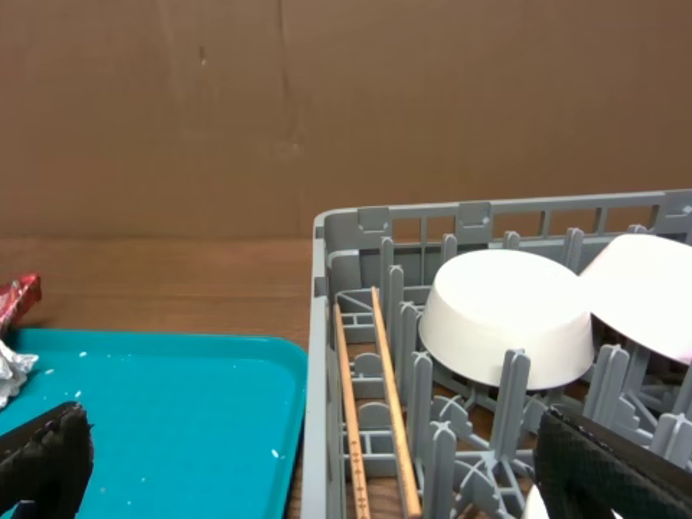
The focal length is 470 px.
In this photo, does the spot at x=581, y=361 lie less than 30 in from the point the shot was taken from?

yes

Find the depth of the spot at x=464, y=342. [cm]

30.1 cm

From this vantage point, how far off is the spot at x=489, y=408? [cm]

31.5 cm

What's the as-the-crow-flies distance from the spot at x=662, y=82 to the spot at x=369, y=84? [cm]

31.2 cm

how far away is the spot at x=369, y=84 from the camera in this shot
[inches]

21.4 in

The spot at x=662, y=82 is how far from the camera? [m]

0.522 m

